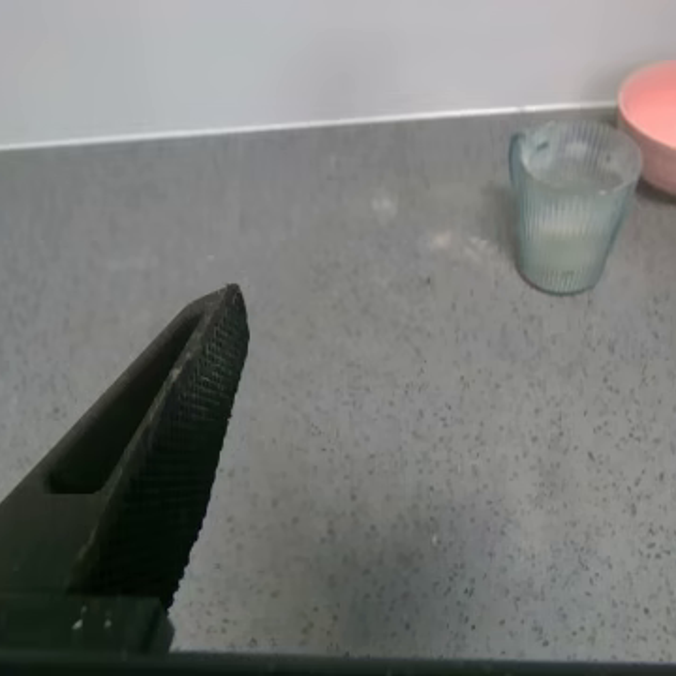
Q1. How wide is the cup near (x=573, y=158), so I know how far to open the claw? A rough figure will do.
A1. 7 centimetres

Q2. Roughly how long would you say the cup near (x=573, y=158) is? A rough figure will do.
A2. 13 centimetres

